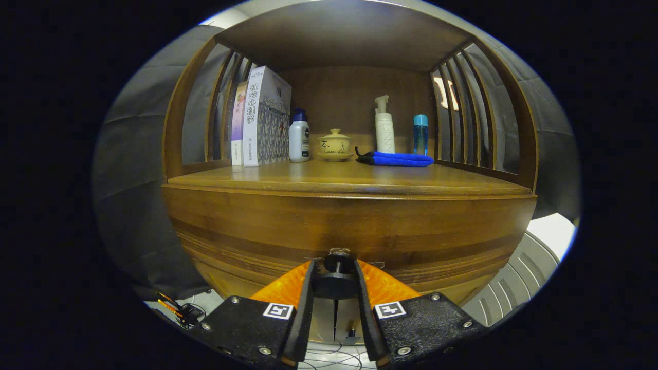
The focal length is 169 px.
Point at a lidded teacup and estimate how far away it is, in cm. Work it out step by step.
Pixel: (334, 144)
Endpoints: (318, 145), (349, 145)
Span in pixels = 349 − 318 = 31 px
True span ≈ 6.7 cm
Distance from the camera = focal length × true span ÷ span in pixels = 169 × 6.7 ÷ 31 = 36.5 cm
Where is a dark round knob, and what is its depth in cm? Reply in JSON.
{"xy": [335, 275], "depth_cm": 11.0}
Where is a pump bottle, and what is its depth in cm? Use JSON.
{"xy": [384, 128], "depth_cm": 35.6}
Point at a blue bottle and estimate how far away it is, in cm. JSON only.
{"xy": [421, 134], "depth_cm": 34.2}
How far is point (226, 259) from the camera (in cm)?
16.3
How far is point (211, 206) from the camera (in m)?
0.148
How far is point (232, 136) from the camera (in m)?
0.310
